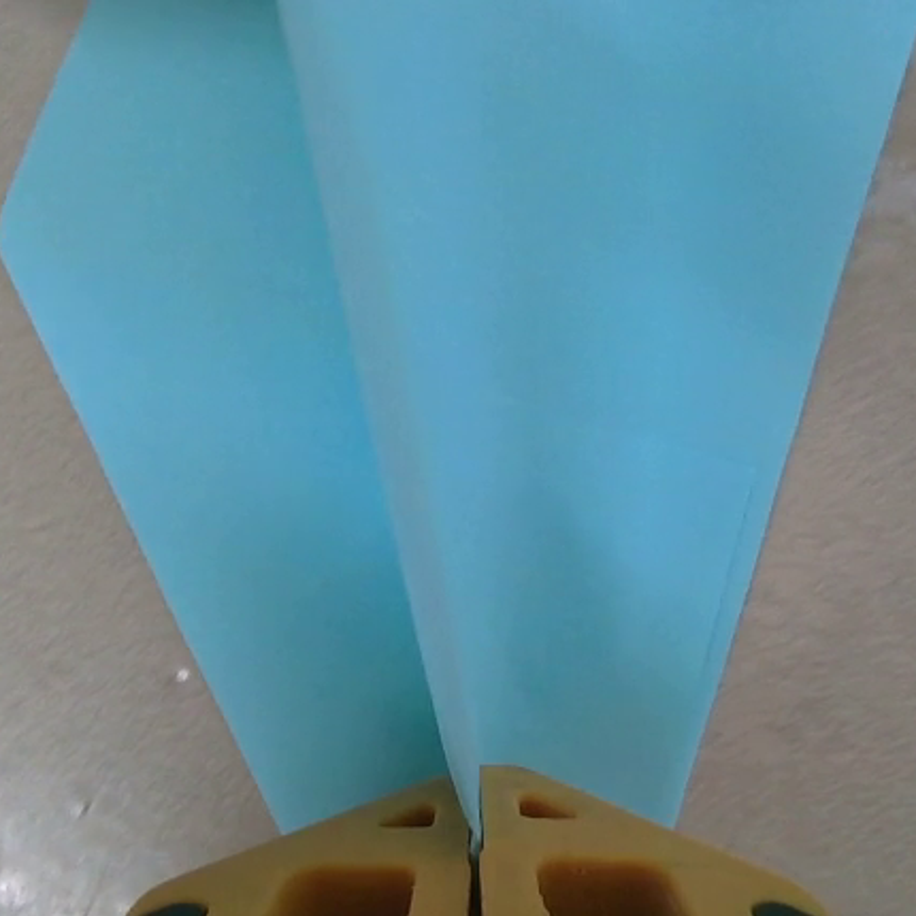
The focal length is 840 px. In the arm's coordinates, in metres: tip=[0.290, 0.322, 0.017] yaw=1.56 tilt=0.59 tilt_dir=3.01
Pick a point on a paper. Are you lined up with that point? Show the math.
Paper: pixel (591, 203)
Going straight down, the gripper lands at: (478, 801)
Error right in the picture ≈ 0.014 m
Error up in the picture ≈ 0.072 m
Picture right, in the arm's axes = (cos(yaw), sin(yaw)) = (cos(1.56), sin(1.56)) = (0.011, 1.000)
Picture up, in the arm's axes = (-sin(yaw), cos(yaw)) = (-1.000, 0.011)
Move = error right · picture right + error up · picture up = 0.014 · (0.011, 1.000) + 0.072 · (-1.000, 0.011) = (-0.072, 0.015) m
Target = tip + move = (0.290, 0.322) + (-0.072, 0.015) = (0.218, 0.337) m
Distance to move = √((-0.072)² + 0.015²) = 0.074 m
Lined up (within 0.02 m)? 0.074 ≥ 0.02, so no
